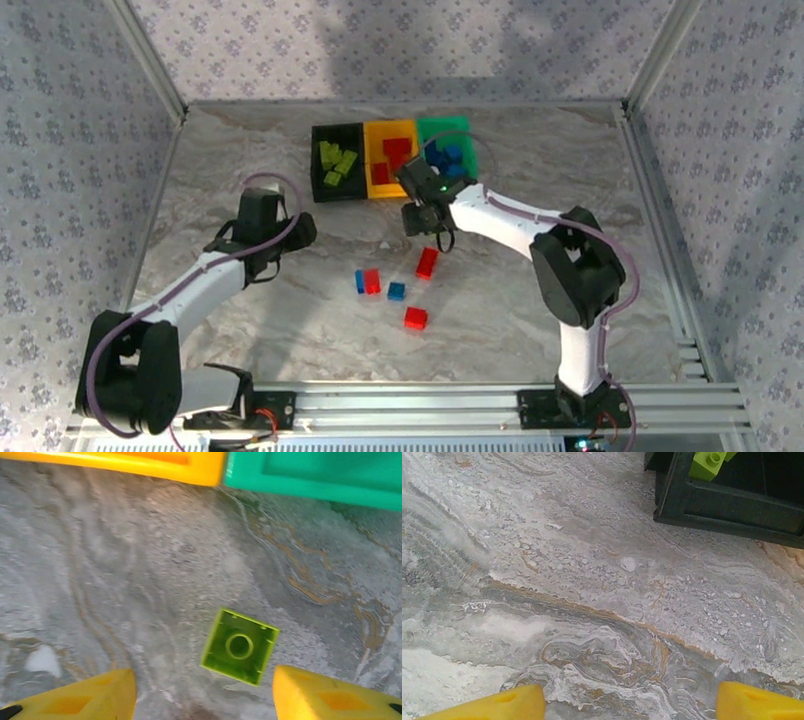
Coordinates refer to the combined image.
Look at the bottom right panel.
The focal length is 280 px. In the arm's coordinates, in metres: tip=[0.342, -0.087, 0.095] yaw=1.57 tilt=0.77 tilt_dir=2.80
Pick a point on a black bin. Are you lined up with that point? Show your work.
Black bin: at (729, 509)
Spot straight below the gripper: (587, 686)
Offset right in the picture ≈ 0.077 m
Offset up in the picture ≈ 0.105 m
Picture right, in the arm's axes = (cos(yaw), sin(yaw)) = (cos(1.57), sin(1.57)) = (0.001, 1.000)
Picture up, in the arm's axes = (-sin(yaw), cos(yaw)) = (-1.000, 0.001)
Move = offset right * picture right + offset up * picture up = 0.077 * (0.001, 1.000) + 0.105 * (-1.000, 0.001) = (-0.105, 0.077) m
New position = tip + move = (0.342, -0.087) + (-0.105, 0.077) = (0.237, -0.010) m
Length of the move = sqrt((-0.105)^2 + 0.077^2) = 0.130 m
Lined up (within 0.02 m)? 0.130 >= 0.02, so no
